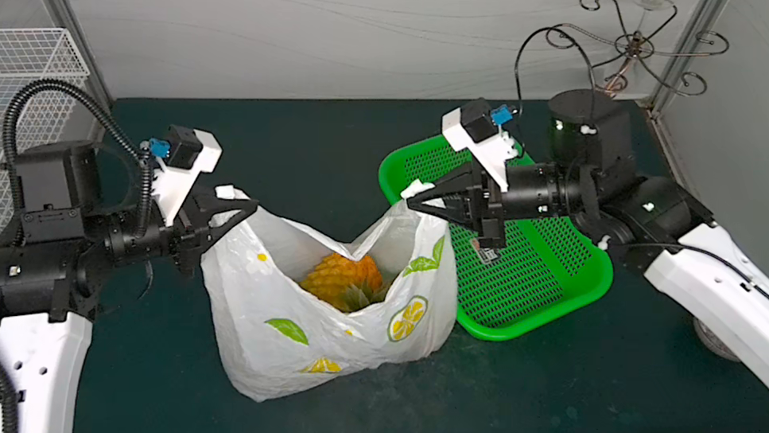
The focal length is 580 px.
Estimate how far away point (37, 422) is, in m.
0.407
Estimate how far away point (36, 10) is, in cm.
102.4
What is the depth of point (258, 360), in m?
0.727
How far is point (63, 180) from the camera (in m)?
0.496
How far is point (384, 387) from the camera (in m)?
0.866
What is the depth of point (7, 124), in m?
0.488
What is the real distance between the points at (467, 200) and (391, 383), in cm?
40.2
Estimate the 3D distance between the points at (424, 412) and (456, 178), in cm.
41.5
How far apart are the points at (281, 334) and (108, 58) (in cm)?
74.1
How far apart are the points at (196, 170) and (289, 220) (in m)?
0.194
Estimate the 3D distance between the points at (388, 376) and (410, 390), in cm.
3.9
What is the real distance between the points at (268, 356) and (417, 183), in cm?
30.0
